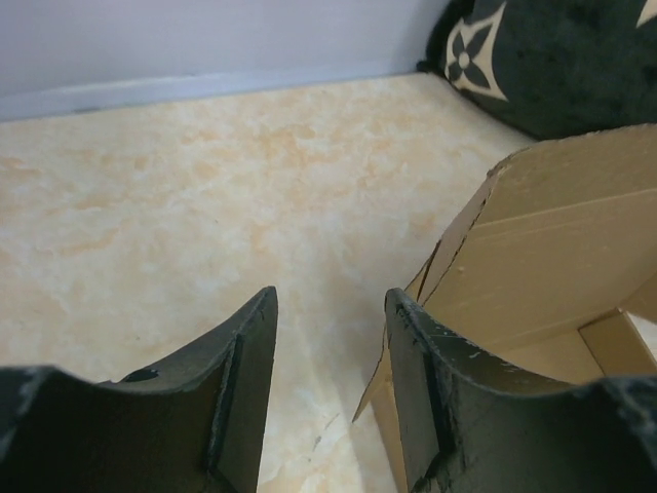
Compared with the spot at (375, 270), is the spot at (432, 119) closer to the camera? no
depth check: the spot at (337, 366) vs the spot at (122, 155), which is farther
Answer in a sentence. That's the spot at (122, 155).
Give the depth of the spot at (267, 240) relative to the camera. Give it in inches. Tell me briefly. 17.4 inches or so.
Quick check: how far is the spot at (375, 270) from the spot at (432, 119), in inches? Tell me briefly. Approximately 10.3 inches.
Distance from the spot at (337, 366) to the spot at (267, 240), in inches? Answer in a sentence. That's roughly 6.1 inches.
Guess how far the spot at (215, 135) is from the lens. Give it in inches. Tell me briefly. 19.7 inches.
